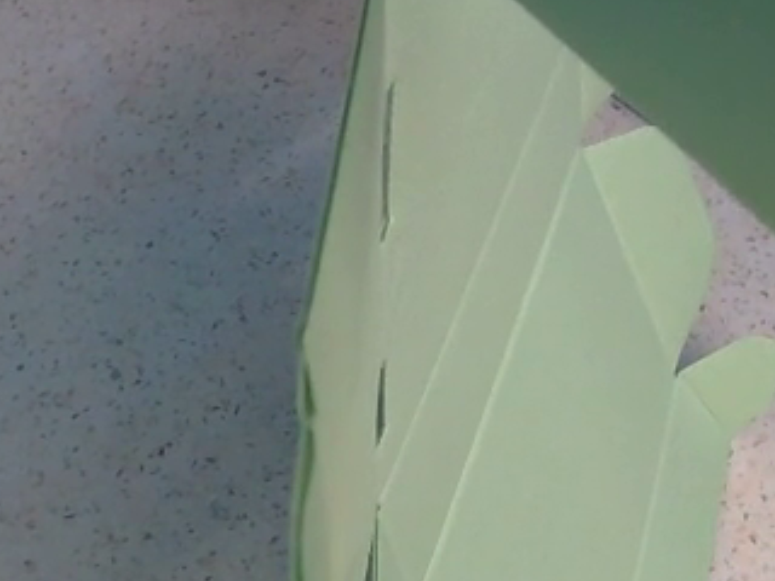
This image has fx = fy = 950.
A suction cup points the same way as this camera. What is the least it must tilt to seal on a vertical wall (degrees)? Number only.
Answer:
56
